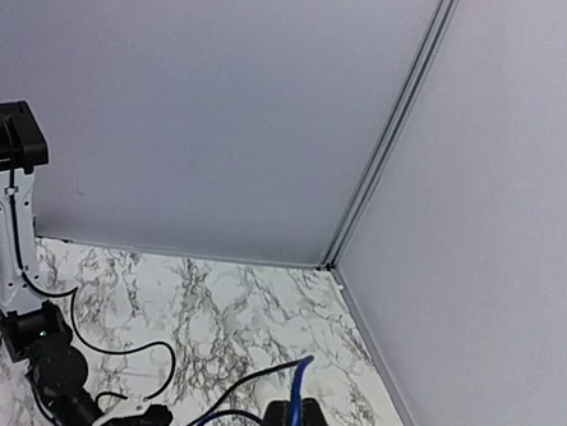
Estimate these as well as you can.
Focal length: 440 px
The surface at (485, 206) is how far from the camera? 68.6cm
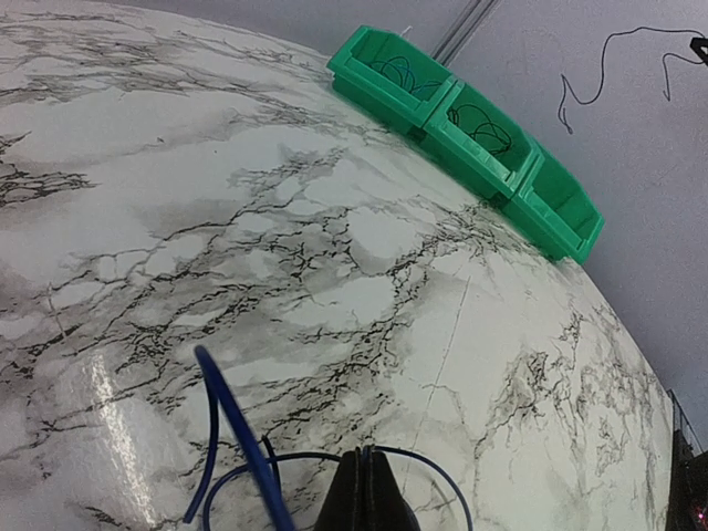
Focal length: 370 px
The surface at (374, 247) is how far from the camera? 22.3cm
